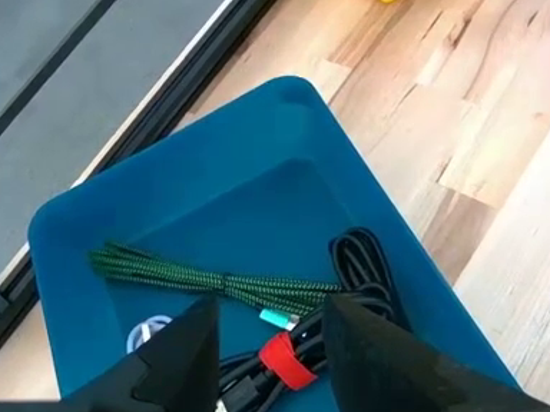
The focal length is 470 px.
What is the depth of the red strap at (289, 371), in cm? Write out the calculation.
Actual size ≈ 3.0 cm
Opposite edges: (270, 341), (301, 388)
Size in the image = sqrt((301 - 270)^2 + (388 - 341)^2) = 56 px
Depth = focal length * actual size / size in the image = 470 * 3.0 / 56 = 25.2 cm
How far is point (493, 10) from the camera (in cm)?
31.8
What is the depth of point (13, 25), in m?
1.951
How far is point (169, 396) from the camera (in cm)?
6.1
